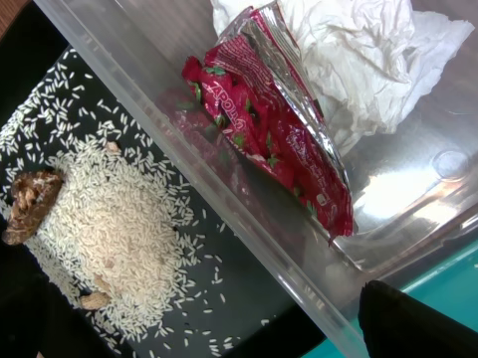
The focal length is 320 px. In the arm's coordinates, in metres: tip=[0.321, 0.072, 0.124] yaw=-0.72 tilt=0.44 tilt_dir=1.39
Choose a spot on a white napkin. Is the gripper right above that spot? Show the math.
White napkin: pixel (377, 46)
Where the gripper would land: (250, 216)
Error right in the picture: about 0.065 m
Error up in the picture: about 0.096 m
Picture right, in the arm's axes = (cos(yaw), sin(yaw)) = (cos(-0.72), sin(-0.72)) = (0.752, -0.659)
Picture up, in the arm's axes = (-sin(yaw), cos(yaw)) = (0.659, 0.752)
Move = error right * picture right + error up * picture up = 0.065 * (0.752, -0.659) + 0.096 * (0.659, 0.752) = (0.112, 0.029) m
Target = tip + move = (0.321, 0.072) + (0.112, 0.029) = (0.433, 0.101) m
Distance to move = sqrt(0.112^2 + 0.029^2) = 0.116 m
Lined up (within 0.02 m)? 0.116 >= 0.02, so no
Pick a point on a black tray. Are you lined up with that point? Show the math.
Black tray: pixel (32, 45)
Where the gripper would land: (250, 216)
Error right in the picture: about -0.150 m
Error up in the picture: about 0.117 m
Picture right, in the arm's axes = (cos(yaw), sin(yaw)) = (cos(-0.72), sin(-0.72)) = (0.752, -0.659)
Picture up, in the arm's axes = (-sin(yaw), cos(yaw)) = (0.659, 0.752)
Move = error right * picture right + error up * picture up = -0.150 * (0.752, -0.659) + 0.117 * (0.659, 0.752) = (-0.036, 0.187) m
Target = tip + move = (0.321, 0.072) + (-0.036, 0.187) = (0.285, 0.259) m
Distance to move = sqrt((-0.036)^2 + 0.187^2) = 0.190 m
Lined up (within 0.02 m)? 0.190 >= 0.02, so no
